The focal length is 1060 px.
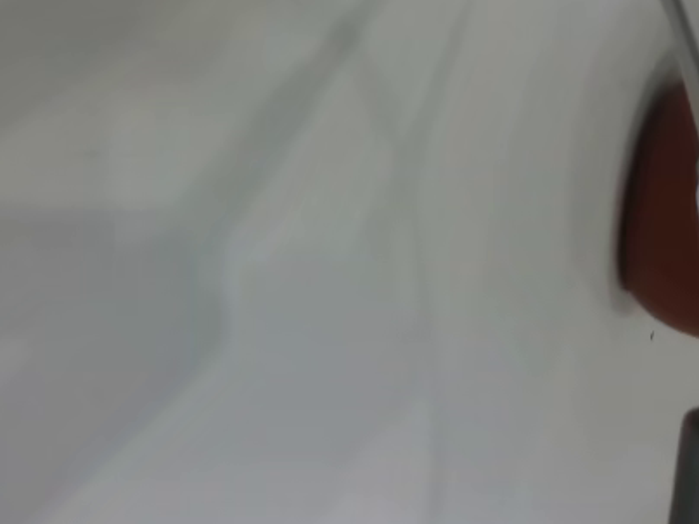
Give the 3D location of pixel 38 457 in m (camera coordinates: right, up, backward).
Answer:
(-0.039, -0.024, -0.135)

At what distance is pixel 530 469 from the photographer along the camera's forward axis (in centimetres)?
32.0

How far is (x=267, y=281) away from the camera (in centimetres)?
17.1

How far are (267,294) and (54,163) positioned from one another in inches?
2.09

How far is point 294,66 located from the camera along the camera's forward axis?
166 mm

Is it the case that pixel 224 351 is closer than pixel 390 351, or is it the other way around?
pixel 224 351

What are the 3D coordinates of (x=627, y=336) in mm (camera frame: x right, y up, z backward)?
(103, -28, -389)

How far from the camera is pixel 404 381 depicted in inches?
8.91

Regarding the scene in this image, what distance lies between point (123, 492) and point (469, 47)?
0.385 ft

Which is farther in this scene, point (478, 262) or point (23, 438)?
point (478, 262)

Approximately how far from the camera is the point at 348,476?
212mm

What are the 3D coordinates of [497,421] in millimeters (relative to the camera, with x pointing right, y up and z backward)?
(40, -43, -285)

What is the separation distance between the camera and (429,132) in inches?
8.33

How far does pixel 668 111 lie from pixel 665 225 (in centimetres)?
4.0

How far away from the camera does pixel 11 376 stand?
0.420 feet

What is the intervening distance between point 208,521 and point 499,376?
12.4cm

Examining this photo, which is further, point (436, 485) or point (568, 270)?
point (568, 270)

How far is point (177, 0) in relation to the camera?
14.0 cm

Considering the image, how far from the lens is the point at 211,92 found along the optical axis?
149 mm

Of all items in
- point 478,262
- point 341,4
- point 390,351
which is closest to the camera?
point 341,4

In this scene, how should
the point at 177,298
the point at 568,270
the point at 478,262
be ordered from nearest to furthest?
the point at 177,298 < the point at 478,262 < the point at 568,270

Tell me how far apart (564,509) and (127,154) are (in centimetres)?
26.8

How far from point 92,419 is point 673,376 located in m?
0.385
